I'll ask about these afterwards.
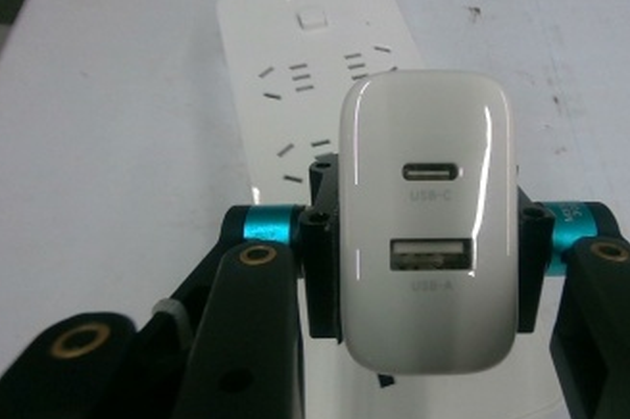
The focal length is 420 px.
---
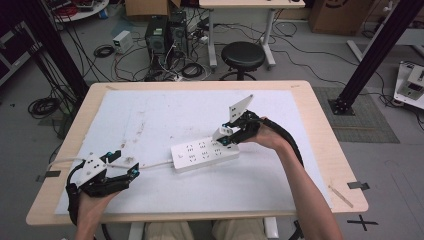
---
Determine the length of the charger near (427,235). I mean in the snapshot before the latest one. 5.7 centimetres
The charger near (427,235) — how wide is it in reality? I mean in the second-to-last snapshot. 3.3 centimetres
